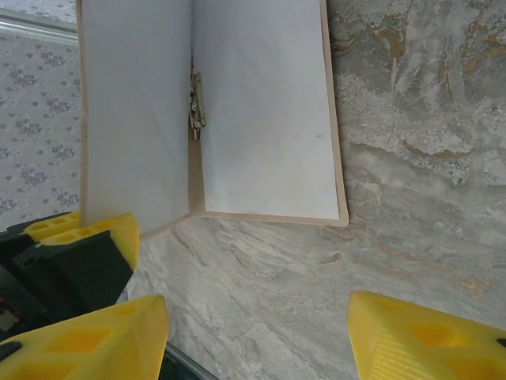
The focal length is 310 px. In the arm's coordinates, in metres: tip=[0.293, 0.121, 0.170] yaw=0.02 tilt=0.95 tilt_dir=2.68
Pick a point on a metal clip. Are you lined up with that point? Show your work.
Metal clip: pixel (198, 118)
Where the gripper would land if lowered straight down: (452, 234)
Error right in the picture ≈ -0.289 m
Error up in the picture ≈ 0.113 m
Picture right, in the arm's axes = (cos(yaw), sin(yaw)) = (cos(0.02), sin(0.02)) = (1.000, 0.020)
Picture up, in the arm's axes = (-sin(yaw), cos(yaw)) = (-0.020, 1.000)
Move = error right × picture right + error up × picture up = -0.289 × (1.000, 0.020) + 0.113 × (-0.020, 1.000) = (-0.291, 0.107) m
Target = tip + move = (0.293, 0.121) + (-0.291, 0.107) = (0.002, 0.228) m
Distance to move = √((-0.291)² + 0.107²) = 0.310 m
Lined up (within 0.02 m)? 0.310 ≥ 0.02, so no
